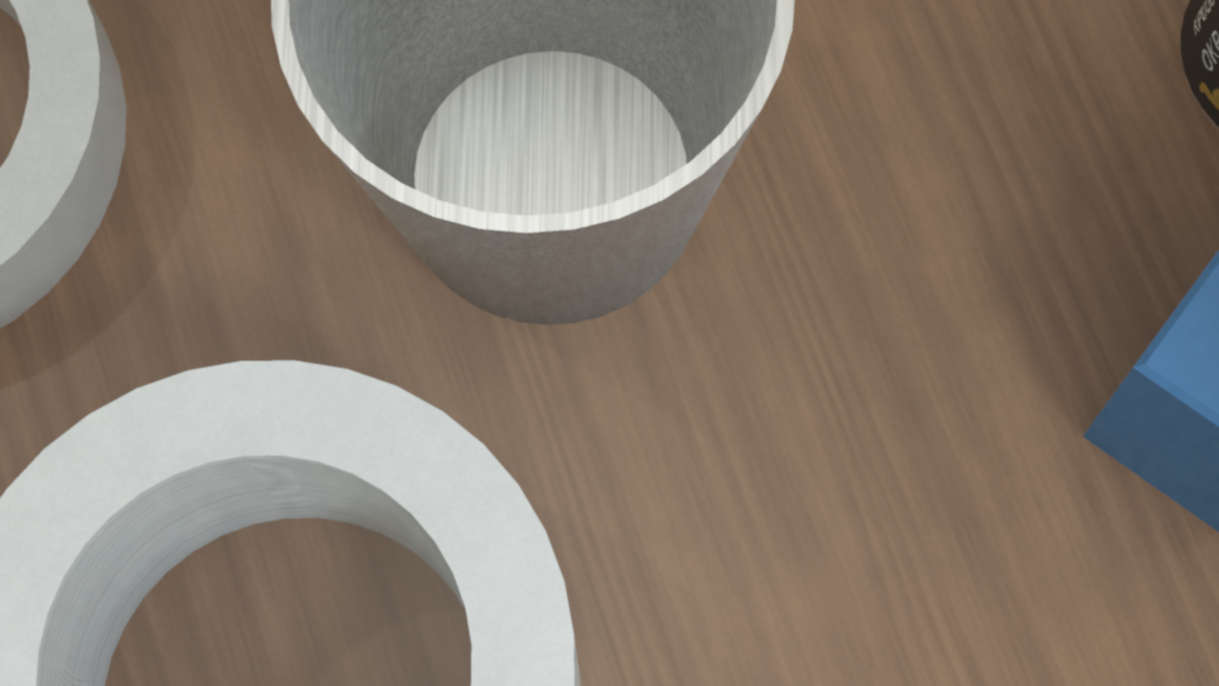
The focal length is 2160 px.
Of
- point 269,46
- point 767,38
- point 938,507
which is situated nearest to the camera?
point 767,38

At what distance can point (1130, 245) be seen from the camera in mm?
450

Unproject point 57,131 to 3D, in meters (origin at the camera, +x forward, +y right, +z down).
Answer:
(0.435, -0.111, -0.043)

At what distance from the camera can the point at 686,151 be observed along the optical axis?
1.484 ft

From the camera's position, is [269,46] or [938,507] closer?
[938,507]

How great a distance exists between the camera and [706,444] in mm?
438

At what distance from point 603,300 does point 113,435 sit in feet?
0.327

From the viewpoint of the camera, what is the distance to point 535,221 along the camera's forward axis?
0.358 metres

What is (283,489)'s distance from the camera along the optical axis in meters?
0.412

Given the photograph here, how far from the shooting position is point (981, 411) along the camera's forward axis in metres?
0.439

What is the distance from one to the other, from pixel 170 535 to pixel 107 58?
104 mm

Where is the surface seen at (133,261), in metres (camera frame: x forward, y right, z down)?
(0.451, -0.099, -0.017)

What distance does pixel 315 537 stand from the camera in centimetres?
43.3

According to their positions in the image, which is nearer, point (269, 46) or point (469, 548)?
point (469, 548)

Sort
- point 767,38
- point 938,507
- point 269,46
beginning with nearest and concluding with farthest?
point 767,38 → point 938,507 → point 269,46

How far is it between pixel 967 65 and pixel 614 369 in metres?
0.102

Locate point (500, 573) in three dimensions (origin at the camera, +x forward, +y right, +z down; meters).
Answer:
(0.381, -0.019, 0.041)

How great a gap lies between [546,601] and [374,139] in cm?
10.1

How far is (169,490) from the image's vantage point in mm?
393

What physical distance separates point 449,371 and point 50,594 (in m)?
0.098

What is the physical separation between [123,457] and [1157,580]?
20.2 cm

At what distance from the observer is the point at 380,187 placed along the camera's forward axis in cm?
36.1
